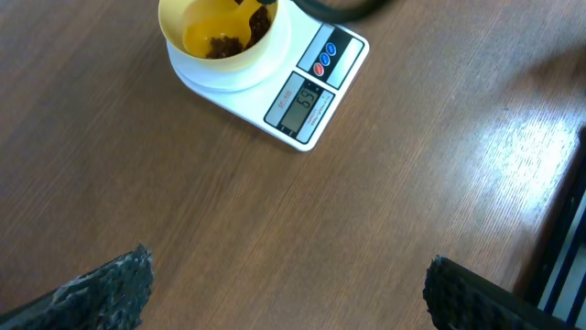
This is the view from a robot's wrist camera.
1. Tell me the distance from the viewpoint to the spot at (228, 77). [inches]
12.6
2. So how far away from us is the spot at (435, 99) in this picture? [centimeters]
34.3
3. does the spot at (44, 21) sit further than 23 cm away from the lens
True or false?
true
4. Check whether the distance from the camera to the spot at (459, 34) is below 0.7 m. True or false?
true
